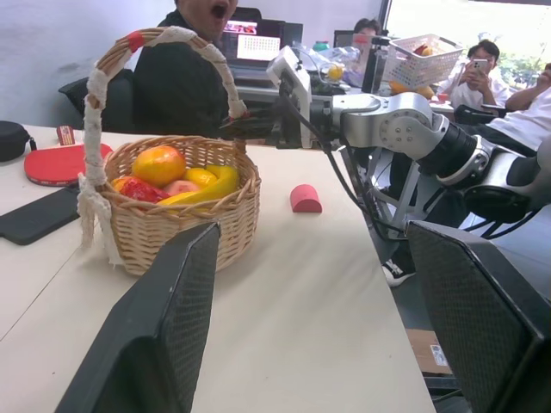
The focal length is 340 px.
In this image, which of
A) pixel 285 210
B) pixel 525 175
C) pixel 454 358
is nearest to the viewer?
pixel 454 358

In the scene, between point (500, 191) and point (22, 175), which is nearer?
point (500, 191)

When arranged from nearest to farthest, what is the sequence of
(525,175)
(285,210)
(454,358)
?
(454,358) → (525,175) → (285,210)

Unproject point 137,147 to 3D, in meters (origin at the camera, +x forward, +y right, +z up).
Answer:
(0.455, -0.186, 0.081)

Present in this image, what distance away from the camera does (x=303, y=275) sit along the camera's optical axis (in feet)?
1.374

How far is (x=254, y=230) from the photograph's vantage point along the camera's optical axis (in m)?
0.420

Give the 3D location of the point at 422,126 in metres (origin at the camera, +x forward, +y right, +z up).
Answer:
(0.348, 0.151, 0.084)

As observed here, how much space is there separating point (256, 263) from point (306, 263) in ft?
0.215

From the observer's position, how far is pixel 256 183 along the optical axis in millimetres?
394

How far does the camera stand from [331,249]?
470 millimetres

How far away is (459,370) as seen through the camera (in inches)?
2.94

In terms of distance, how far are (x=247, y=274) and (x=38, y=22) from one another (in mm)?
895

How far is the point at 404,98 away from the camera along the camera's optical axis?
36.0 centimetres

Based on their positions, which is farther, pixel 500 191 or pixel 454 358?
pixel 500 191

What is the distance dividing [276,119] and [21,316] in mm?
328

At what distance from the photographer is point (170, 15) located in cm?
91.6

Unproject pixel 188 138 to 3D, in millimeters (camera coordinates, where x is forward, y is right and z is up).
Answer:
(483, -123, 99)

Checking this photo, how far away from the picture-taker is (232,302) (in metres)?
0.368

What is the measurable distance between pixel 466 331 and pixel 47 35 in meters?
1.129

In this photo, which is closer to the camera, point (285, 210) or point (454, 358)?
point (454, 358)

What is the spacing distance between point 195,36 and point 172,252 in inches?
10.69

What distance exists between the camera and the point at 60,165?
23.67 inches
